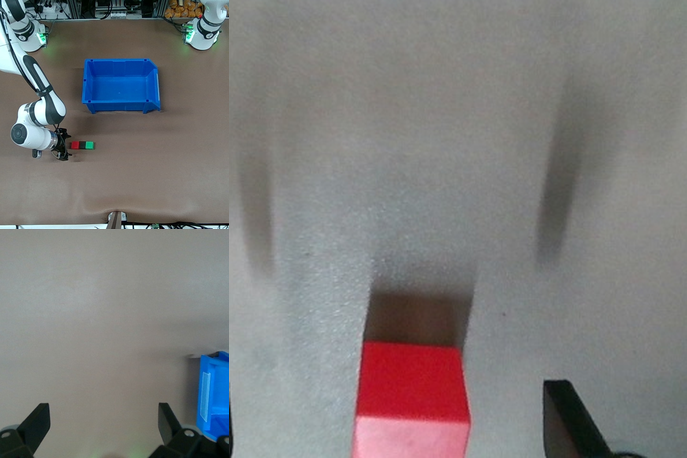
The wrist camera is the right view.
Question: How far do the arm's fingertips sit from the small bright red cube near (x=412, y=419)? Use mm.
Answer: 12 mm.

